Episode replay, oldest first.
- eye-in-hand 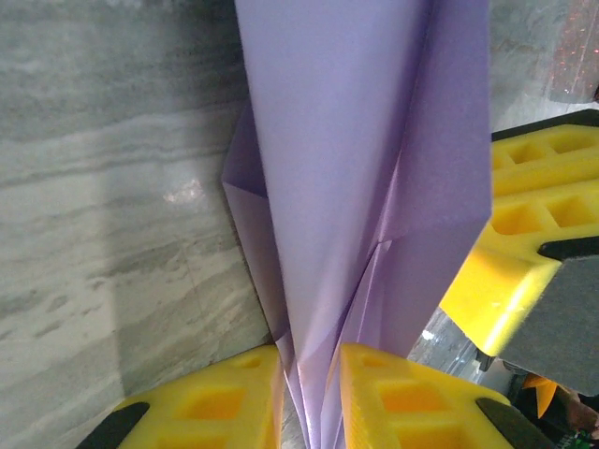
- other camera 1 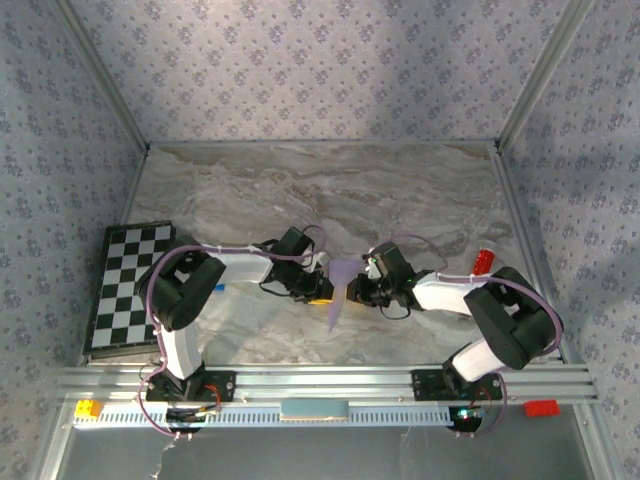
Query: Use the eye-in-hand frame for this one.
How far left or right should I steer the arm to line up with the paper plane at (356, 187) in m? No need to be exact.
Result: 0.01 meters right
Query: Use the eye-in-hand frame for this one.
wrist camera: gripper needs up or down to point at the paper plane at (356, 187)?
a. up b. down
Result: a
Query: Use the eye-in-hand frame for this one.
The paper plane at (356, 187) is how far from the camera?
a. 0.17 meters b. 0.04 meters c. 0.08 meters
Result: c
